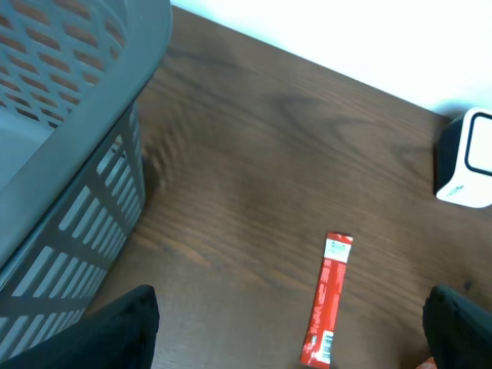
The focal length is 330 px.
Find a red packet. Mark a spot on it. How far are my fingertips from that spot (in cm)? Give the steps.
Where the fingertips would meet: pixel (287, 302), depth ~ 9.5 cm
Red packet: pixel (316, 352), depth ~ 37.8 cm
Forward = object depth - fingertip depth = 37.8 - 9.5 = 28.3 cm
Right of the fingertips ~ 3.0 cm
Down from the fingertips ~ 15.7 cm
Straight-line distance = sqrt(forward**2 + right**2 + down**2) = sqrt(28.3**2 + 3.0**2 + 15.7**2) = 32.5 cm
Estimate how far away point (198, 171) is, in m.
0.427
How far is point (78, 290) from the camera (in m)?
0.281
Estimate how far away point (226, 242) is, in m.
0.403
